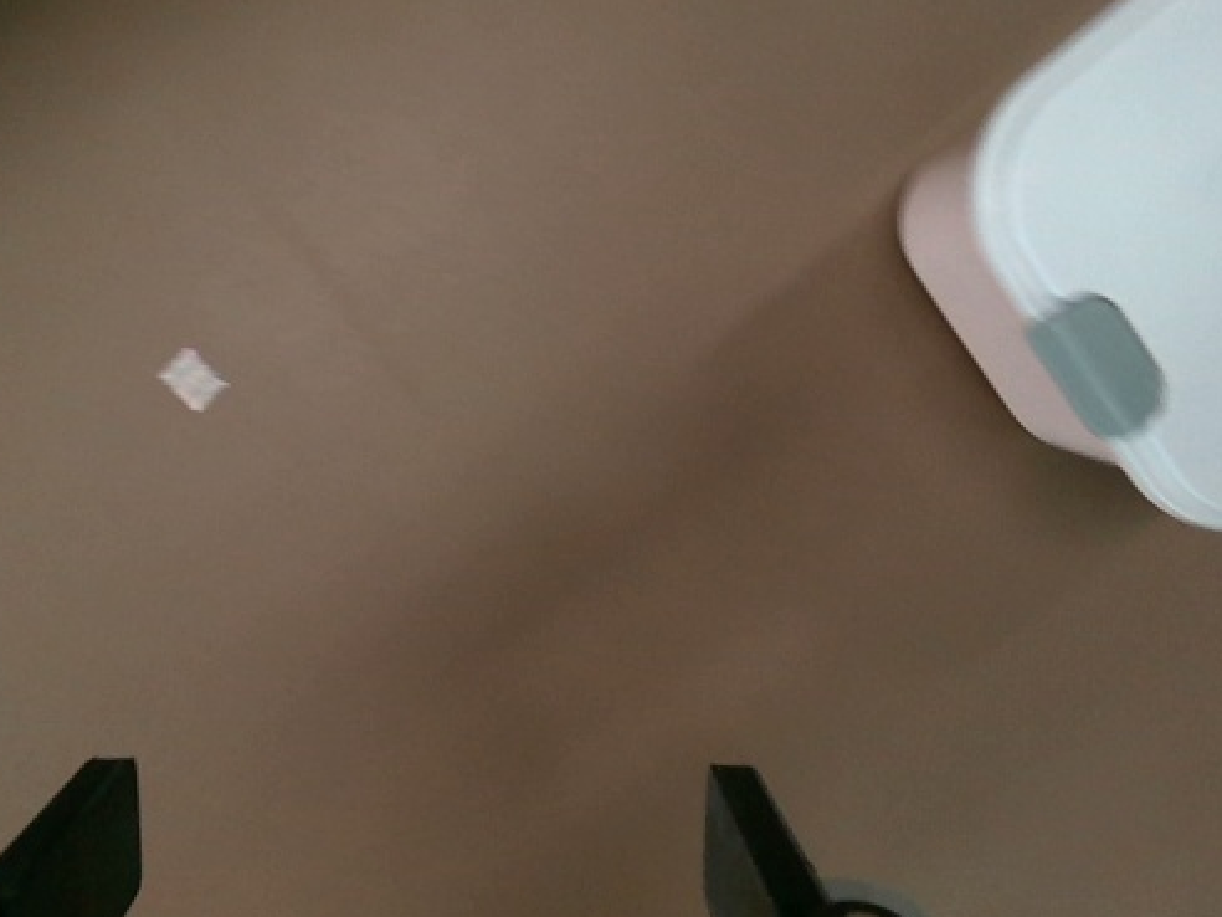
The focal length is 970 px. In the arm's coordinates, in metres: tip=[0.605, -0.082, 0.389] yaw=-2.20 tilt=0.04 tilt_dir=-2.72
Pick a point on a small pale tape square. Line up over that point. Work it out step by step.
Small pale tape square: pixel (190, 376)
Spot straight below the gripper: (449, 464)
Error right in the image: about -0.141 m
Error up in the image: about 0.052 m
Image right, in the arm's axes = (cos(yaw), sin(yaw)) = (cos(-2.20), sin(-2.20)) = (-0.589, -0.808)
Image up, in the arm's axes = (-sin(yaw), cos(yaw)) = (0.808, -0.589)
Move = error right * image right + error up * image up = -0.141 * (-0.589, -0.808) + 0.052 * (0.808, -0.589) = (0.125, 0.083) m
Target = tip + move = (0.605, -0.082) + (0.125, 0.083) = (0.730, 0.001) m
Length of the move = sqrt(0.125^2 + 0.083^2) = 0.150 m
Lined up before moving (within 0.02 m)? 0.150 >= 0.02, so no
